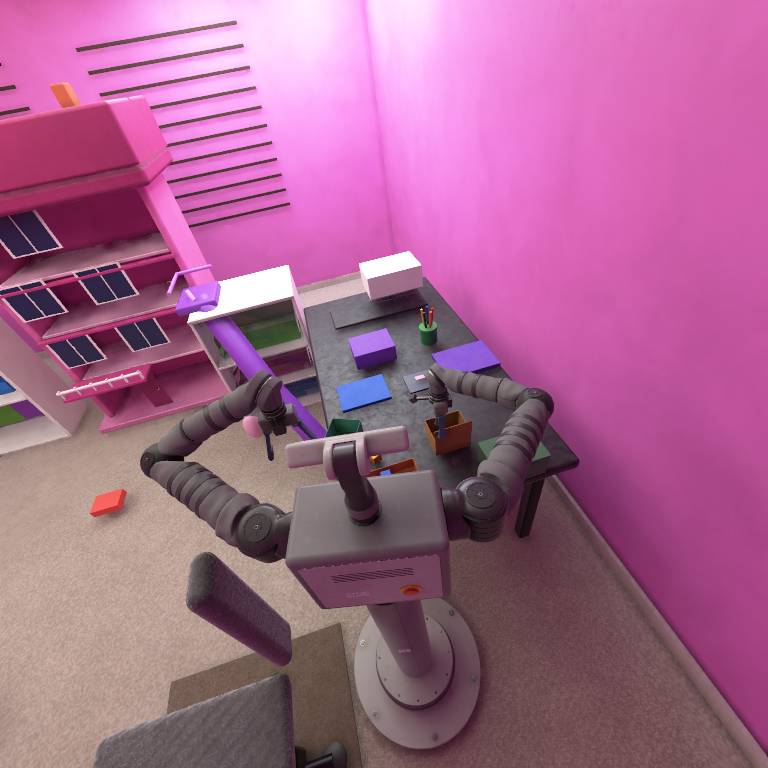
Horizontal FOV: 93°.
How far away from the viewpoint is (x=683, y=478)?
1.23 meters

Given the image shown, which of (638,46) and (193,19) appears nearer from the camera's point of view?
(638,46)

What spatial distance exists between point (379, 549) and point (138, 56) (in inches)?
160.20

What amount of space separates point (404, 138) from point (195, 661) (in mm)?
3693

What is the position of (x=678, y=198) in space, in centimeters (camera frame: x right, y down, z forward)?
(80.7, -50.8, 99.2)

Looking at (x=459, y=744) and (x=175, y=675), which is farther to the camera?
(x=175, y=675)

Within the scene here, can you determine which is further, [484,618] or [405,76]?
[405,76]

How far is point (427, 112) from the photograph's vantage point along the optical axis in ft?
7.85

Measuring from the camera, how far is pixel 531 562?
5.976 feet

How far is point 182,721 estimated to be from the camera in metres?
1.11

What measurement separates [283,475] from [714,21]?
8.461 ft

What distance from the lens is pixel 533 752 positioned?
1344 mm

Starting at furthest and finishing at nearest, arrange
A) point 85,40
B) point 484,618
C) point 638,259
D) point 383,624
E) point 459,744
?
point 85,40 → point 484,618 → point 459,744 → point 638,259 → point 383,624

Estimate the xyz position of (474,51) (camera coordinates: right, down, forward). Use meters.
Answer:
(0.426, -1.566, 1.705)

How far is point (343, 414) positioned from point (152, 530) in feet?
5.19

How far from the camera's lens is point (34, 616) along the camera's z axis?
1971 mm

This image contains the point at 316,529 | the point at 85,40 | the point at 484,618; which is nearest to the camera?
the point at 316,529

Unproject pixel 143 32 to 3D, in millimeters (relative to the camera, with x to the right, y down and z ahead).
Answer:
(-1835, -2682, 2762)

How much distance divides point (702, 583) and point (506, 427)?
1071 mm

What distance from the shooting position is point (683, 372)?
1123mm

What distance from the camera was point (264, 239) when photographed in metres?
3.90

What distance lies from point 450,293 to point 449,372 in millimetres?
1913

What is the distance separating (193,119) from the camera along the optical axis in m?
3.14
